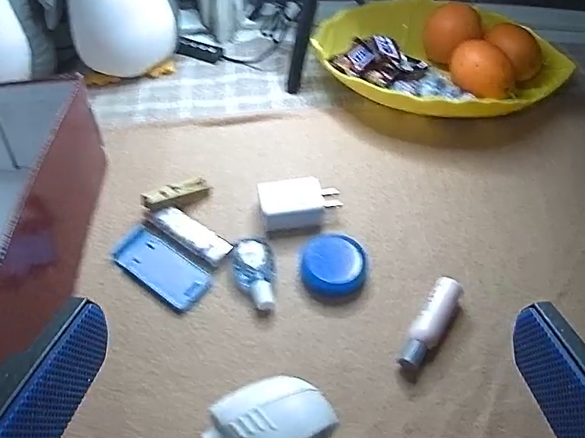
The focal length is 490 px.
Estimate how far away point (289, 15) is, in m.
0.529
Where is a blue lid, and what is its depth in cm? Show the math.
Location: (334, 261)
Opposite edges: (299, 266), (366, 266)
Size in the image = 366 - 299 = 67 px
Physical size ~ 4.8 cm
Depth = focal length * physical size / size in the image = 490 * 4.8 / 67 = 35.1 cm
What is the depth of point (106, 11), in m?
0.457
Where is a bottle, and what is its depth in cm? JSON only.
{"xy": [434, 317], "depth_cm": 31.0}
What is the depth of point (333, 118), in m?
0.488
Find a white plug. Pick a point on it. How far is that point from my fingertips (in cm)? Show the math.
Where the fingertips would meet: pixel (312, 297), depth ~ 12.9 cm
White plug: pixel (290, 204), depth ~ 37.5 cm
Forward = object depth - fingertip depth = 37.5 - 12.9 = 24.6 cm
Right of the fingertips ~ -1.5 cm
Down from the fingertips ~ -0.5 cm
Total distance = sqrt(forward**2 + right**2 + down**2) = sqrt(24.6**2 + (-1.5)**2 + (-0.5)**2) = 24.7 cm
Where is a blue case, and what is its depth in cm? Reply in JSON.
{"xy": [142, 254], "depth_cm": 35.5}
